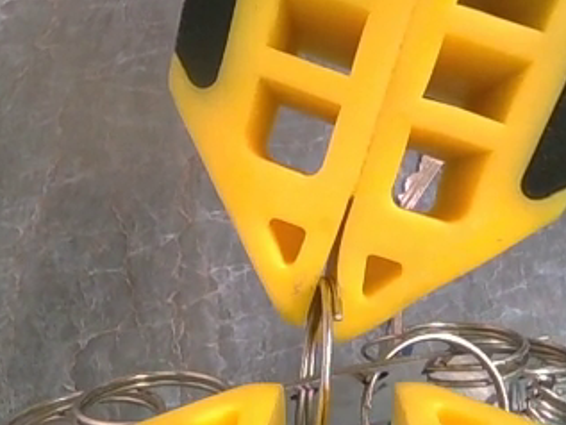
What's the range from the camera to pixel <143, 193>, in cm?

Depth: 28.5 cm.

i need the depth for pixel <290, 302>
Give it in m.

Depth: 0.092 m.

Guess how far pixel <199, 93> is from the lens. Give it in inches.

Roughly 3.3 in.

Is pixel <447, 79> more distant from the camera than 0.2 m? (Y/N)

N

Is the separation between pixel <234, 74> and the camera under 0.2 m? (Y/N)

Y

